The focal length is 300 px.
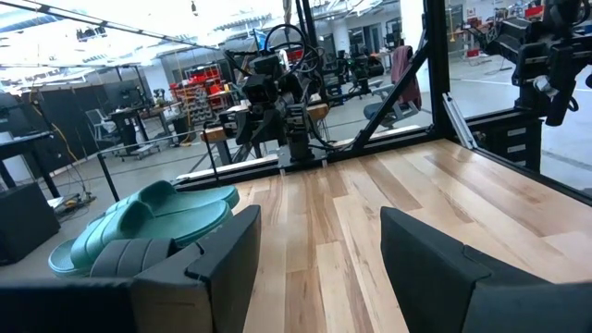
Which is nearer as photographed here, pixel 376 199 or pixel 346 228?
pixel 346 228

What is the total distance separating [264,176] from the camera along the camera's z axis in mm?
806

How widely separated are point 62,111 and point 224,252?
18.757 feet

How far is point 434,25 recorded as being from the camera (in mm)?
681

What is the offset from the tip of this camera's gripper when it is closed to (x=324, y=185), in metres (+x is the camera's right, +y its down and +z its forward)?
(0.047, 0.017, 0.552)

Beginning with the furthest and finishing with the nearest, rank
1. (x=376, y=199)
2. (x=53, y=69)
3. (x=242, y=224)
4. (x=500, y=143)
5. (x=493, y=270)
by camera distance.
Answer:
1. (x=53, y=69)
2. (x=500, y=143)
3. (x=376, y=199)
4. (x=242, y=224)
5. (x=493, y=270)

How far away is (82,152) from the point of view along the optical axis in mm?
4823

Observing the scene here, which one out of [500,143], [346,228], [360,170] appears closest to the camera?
[346,228]

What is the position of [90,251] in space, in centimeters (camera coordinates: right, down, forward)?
(-27.9, 11.0, 39.9)

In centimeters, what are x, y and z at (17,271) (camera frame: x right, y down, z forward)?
(-243.2, 88.7, 257.3)

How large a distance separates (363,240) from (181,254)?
1.342 feet

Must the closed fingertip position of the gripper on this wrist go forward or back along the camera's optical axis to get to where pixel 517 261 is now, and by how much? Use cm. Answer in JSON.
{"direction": "forward", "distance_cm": 23.3}

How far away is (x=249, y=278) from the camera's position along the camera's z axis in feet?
0.293

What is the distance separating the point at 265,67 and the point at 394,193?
36.6 cm

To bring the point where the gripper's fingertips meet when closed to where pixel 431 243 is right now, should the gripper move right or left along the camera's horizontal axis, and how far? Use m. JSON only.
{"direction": "right", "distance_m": 0.024}

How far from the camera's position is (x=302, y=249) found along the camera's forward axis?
0.460 m

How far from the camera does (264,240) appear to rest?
0.507 m

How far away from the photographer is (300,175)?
2.489 feet

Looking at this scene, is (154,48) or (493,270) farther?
(154,48)

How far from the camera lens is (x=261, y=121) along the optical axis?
2.073 ft

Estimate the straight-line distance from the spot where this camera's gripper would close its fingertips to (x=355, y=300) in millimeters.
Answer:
279

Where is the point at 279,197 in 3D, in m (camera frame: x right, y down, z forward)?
(-0.040, 0.062, 0.656)

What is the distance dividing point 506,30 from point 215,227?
32.75 inches

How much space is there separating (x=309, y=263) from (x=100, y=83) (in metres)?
5.831

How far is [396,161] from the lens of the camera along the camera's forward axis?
701 mm

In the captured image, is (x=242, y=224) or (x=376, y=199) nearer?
(x=242, y=224)

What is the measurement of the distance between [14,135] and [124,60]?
6.567 ft
